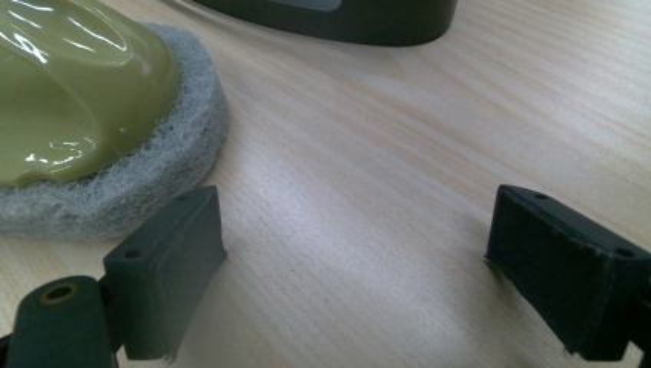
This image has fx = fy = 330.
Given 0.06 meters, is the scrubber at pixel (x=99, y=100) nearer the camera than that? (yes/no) No.
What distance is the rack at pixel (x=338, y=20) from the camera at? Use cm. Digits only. 14
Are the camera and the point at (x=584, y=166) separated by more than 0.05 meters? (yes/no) Yes.
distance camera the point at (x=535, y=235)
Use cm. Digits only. 7
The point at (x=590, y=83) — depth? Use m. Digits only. 0.13
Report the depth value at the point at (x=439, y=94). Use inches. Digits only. 5
